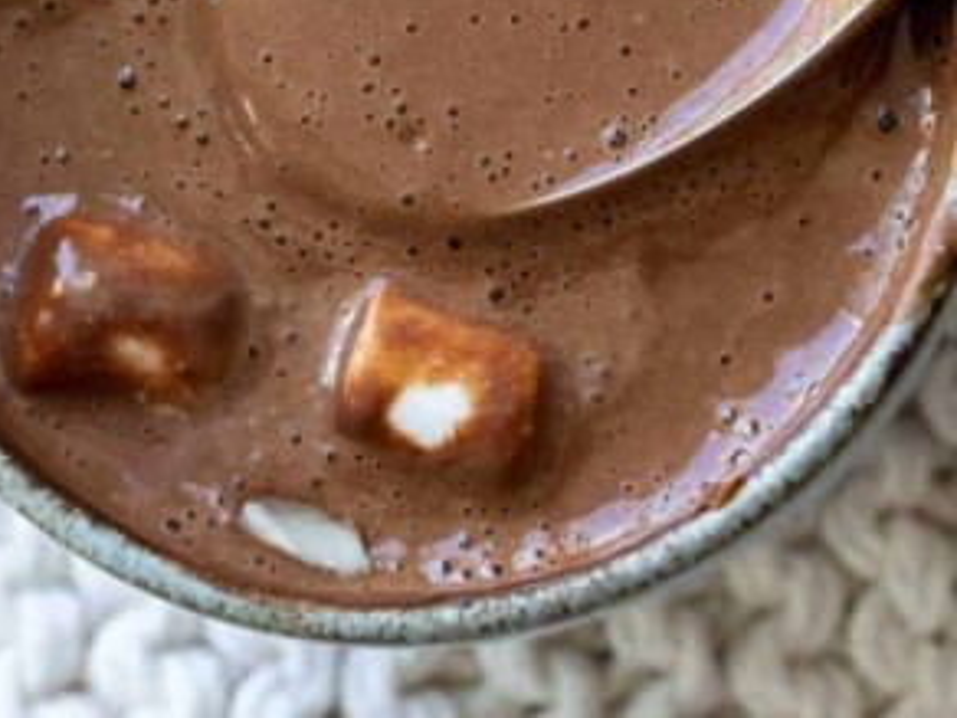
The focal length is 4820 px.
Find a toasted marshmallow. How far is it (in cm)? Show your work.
Pixel: (122, 313)
Endpoints: (18, 293), (240, 332)
Size in the image = √((240 − 18)² + (332 − 293)²) = 225 px
True size ≈ 1.7 cm
Distance = focal length × true size ÷ size in the image = 4820 × 1.7 ÷ 225 = 36.4 cm
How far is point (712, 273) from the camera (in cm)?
35.6
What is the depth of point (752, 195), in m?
0.357
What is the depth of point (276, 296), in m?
0.357
